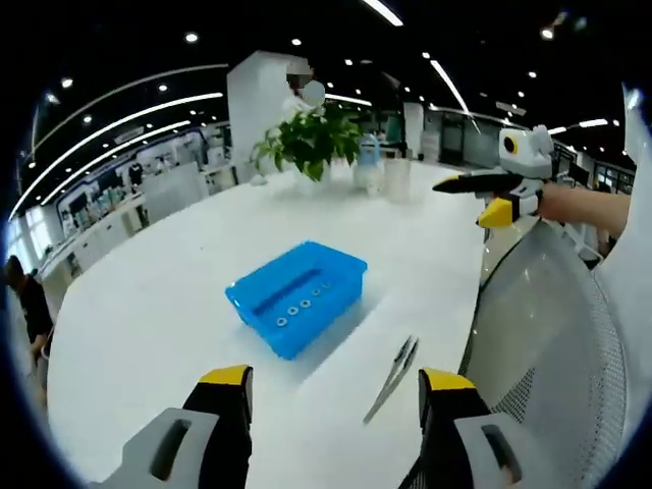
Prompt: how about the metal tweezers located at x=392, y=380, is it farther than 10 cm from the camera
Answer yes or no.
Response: Yes

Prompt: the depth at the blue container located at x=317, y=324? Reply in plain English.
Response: The estimated depth of the blue container located at x=317, y=324 from the camera is 25.1 cm.

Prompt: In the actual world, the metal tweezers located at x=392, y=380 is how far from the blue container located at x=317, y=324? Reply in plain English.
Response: The real-world distance between the metal tweezers located at x=392, y=380 and the blue container located at x=317, y=324 is approximately 11.1 cm.

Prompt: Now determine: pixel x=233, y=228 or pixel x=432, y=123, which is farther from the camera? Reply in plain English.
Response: Between pixel x=233, y=228 and pixel x=432, y=123, the one lying at greater depth is pixel x=432, y=123.

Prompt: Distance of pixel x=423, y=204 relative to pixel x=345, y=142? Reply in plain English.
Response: The straight-line distance between pixel x=345, y=142 and pixel x=423, y=204 is 32.9 cm.

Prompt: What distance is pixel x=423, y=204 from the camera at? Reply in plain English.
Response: Pixel x=423, y=204 has a depth from the camera of 65.3 cm.

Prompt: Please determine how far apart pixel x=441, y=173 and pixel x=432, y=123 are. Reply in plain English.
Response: Pixel x=432, y=123 lies at a distance from pixel x=441, y=173 of about 456.9 cm.

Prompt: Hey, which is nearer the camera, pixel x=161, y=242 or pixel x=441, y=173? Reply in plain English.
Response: Weighing pixel x=161, y=242 against pixel x=441, y=173 for camera distance, the nearer is pixel x=161, y=242.

